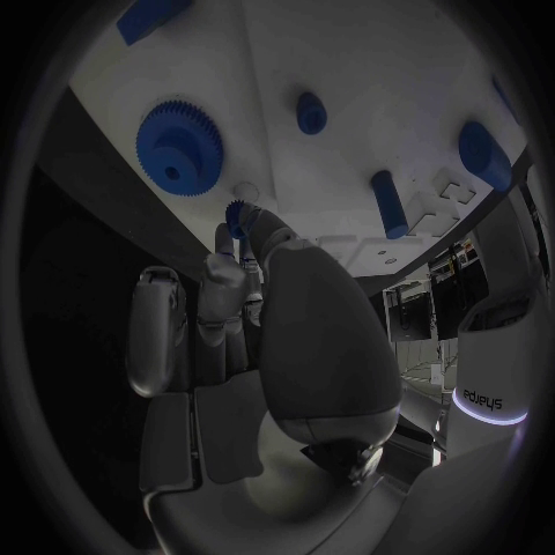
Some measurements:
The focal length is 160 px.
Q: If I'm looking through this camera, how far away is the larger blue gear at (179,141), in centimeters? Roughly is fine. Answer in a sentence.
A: The camera depth at the larger blue gear at (179,141) is 7 centimetres.
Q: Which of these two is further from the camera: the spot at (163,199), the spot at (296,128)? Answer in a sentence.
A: Of the spot at (163,199) and the spot at (296,128), the one sitting further away is the spot at (163,199).
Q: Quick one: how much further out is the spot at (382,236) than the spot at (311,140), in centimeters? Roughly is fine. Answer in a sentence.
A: Behind the spot at (311,140), at a greater camera distance, sits the spot at (382,236), by 11 centimetres.
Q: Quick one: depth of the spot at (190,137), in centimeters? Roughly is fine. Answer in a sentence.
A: The image puts the spot at (190,137) at a depth of 7 centimetres.
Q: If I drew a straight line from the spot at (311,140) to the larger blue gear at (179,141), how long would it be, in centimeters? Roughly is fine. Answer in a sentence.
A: The actual distance between the spot at (311,140) and the larger blue gear at (179,141) is close to 8 centimetres.
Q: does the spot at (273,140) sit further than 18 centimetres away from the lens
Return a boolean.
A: False
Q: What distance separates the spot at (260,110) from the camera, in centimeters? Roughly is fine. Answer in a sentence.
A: From the look of it, the spot at (260,110) is 7 centimetres from the camera.
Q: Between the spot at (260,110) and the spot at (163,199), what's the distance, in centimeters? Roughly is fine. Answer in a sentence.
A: Between the spot at (260,110) and the spot at (163,199), the distance is 12 centimetres.
